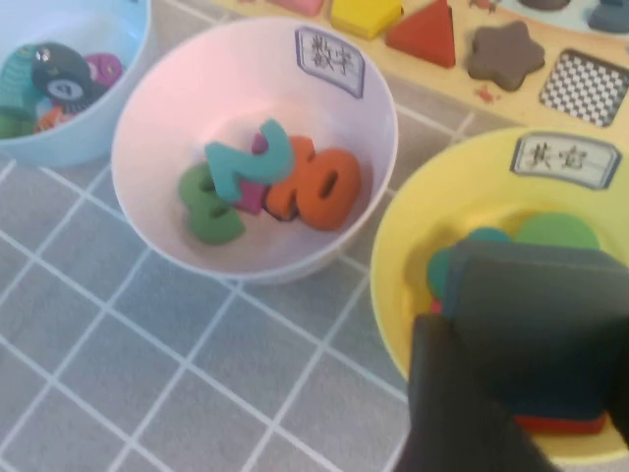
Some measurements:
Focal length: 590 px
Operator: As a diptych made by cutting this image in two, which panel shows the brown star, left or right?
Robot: right
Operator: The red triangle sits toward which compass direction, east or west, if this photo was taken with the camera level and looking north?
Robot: east
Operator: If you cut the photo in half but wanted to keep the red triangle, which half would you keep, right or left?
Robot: right
